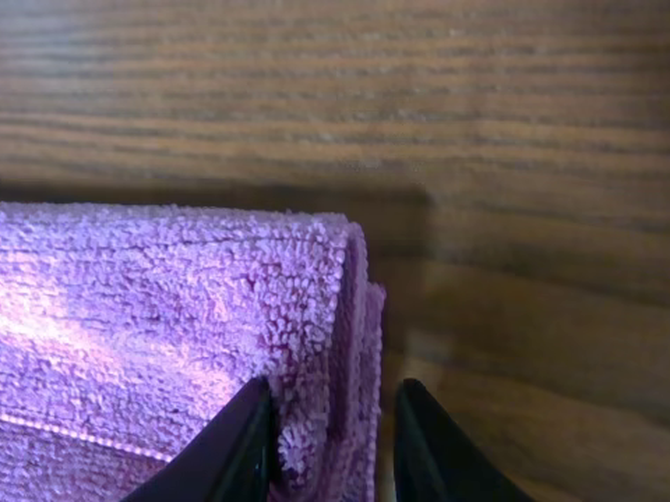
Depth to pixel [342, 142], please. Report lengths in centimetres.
12.7
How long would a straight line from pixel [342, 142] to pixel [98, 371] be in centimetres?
9.2
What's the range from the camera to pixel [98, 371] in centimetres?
12.3
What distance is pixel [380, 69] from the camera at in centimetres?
12.7
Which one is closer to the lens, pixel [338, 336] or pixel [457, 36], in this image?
pixel [338, 336]
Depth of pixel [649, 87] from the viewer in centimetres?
10.8
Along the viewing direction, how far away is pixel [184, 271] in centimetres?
11.1
